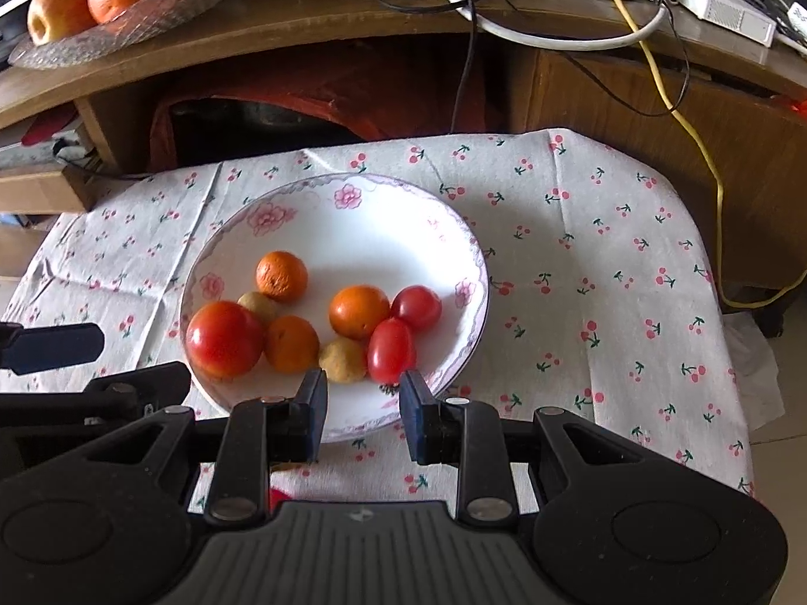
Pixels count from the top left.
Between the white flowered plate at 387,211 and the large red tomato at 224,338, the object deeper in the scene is the white flowered plate.
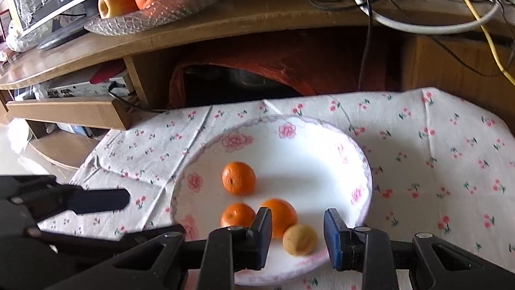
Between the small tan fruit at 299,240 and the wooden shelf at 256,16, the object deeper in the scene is the wooden shelf.
